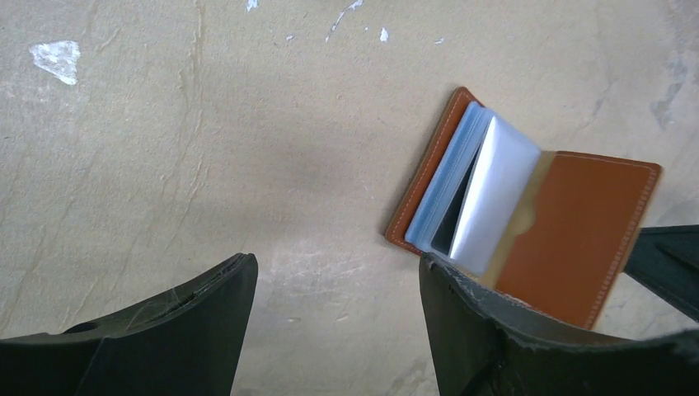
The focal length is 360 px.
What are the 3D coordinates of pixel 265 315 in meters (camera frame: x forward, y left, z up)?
(0.198, 0.050, -0.064)

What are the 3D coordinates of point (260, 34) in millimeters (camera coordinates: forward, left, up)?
(172, 46, 82)

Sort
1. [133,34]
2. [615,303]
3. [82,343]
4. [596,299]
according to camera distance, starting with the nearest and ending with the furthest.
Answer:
[82,343], [133,34], [596,299], [615,303]

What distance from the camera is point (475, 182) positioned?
0.22 m

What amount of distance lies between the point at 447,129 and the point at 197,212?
0.15 metres

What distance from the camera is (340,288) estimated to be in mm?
213

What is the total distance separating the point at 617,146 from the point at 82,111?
36.0cm

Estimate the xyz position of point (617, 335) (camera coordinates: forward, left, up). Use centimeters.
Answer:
(33.2, -25.0, -12.7)

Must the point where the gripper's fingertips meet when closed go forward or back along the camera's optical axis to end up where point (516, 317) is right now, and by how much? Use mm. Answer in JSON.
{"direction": "back", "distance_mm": 67}

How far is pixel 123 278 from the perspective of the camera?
168 millimetres

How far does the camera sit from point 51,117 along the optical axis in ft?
0.48

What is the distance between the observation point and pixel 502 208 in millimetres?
234

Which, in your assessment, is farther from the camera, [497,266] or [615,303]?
[615,303]

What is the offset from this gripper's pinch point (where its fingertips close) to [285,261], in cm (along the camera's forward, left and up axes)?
(4.9, 3.1, -0.9)

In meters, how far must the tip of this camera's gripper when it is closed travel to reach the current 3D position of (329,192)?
0.06

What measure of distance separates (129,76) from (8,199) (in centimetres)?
7.1

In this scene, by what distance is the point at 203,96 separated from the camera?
167mm

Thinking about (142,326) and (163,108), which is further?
(163,108)

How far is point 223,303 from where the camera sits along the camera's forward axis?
110 millimetres

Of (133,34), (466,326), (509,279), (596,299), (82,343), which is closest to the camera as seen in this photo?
(82,343)

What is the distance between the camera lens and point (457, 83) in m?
0.22

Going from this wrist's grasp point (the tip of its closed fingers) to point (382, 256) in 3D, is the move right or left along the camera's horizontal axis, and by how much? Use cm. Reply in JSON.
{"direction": "right", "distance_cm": 2.5}

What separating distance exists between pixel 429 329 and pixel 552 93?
0.679 ft

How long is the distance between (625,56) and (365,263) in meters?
0.26

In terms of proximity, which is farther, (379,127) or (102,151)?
(379,127)

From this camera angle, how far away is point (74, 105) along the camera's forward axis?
5.89 inches

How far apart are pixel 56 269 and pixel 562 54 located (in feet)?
1.06
